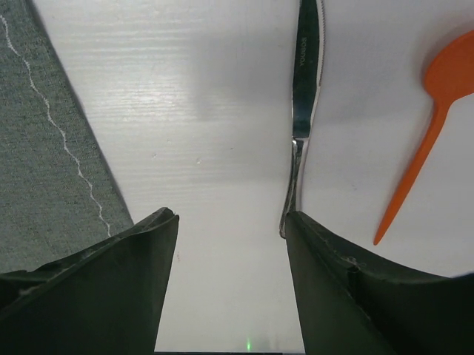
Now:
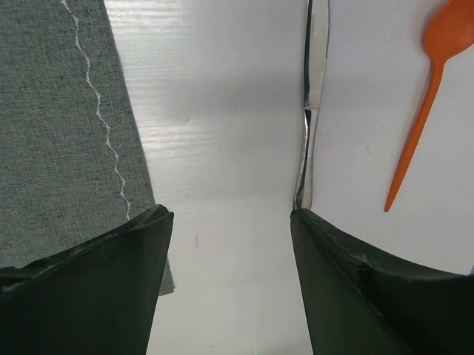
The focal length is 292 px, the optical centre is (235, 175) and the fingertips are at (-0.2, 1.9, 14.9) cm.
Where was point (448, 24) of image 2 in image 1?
[455, 63]
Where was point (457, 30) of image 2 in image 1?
[466, 71]
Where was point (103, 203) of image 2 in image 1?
[85, 222]
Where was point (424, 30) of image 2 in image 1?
[425, 68]
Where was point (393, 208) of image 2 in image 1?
[383, 242]
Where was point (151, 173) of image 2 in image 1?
[126, 201]
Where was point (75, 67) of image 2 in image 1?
[35, 108]
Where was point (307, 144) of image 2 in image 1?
[297, 170]
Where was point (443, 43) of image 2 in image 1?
[449, 83]
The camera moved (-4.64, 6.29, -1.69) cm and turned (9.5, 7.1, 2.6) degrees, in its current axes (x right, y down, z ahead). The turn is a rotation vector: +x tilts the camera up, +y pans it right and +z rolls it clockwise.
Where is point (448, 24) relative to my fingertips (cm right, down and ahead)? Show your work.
Match in image 1: (455, 63)
Lens distortion: small
Corrected for the turn = (455, 63) rotated by (-9.5, -7.1, -2.6) degrees = (391, 114)
Disparity in y = 114 - 24 = 90 px
Pixels from centre = 114 - 175 = -61 px
Depth = (focal length * move down - pixels from centre * move ahead) / disparity = (292 * 6.29 - (-61) * (-1.69)) / 90 = (1836.68 - 103.09) / 90 = 1733.59 / 90 = 19.3 cm
Right of the camera: about 14.3 cm
Down from the camera: about -10.2 cm
Offset = (right, down, depth) - fingertips = (14.3, -10.2, 19.3) - (-0.2, 1.9, 14.9) = (14.5, -12.1, 4.4) cm
Is that point where the fingertips would close? no
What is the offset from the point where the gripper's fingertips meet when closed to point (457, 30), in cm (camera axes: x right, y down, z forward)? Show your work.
Match in image 1: (466, 71)
Lens distortion: small
Corrected for the turn = (466, 71) rotated by (-9.5, -7.1, -2.6) degrees = (401, 121)
Disparity in y = 121 - 30 = 91 px
Pixels from centre = 121 - 175 = -54 px
Depth = (focal length * move down - pixels from centre * move ahead) / disparity = (292 * 6.29 - (-54) * (-1.69)) / 91 = (1836.68 - 91.26) / 91 = 1745.42 / 91 = 19.2 cm
Right of the camera: about 14.8 cm
Down from the camera: about -9.7 cm
Offset = (right, down, depth) - fingertips = (14.8, -9.7, 19.2) - (-0.2, 1.9, 14.9) = (15.0, -11.6, 4.3) cm
Is that point where the fingertips would close? no
